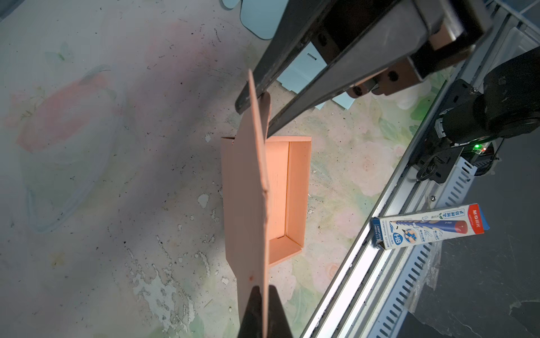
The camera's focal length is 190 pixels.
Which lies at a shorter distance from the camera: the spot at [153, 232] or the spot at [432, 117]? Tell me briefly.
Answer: Closer: the spot at [153, 232]
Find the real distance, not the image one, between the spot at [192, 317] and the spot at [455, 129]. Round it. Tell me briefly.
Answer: Somewhere around 53 cm.
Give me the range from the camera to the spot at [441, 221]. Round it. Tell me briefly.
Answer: About 32 cm.
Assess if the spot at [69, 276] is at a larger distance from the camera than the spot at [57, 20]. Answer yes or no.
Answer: No.
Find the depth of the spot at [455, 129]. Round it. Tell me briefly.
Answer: Approximately 33 cm.
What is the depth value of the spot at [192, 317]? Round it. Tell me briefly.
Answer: Estimated at 30 cm.
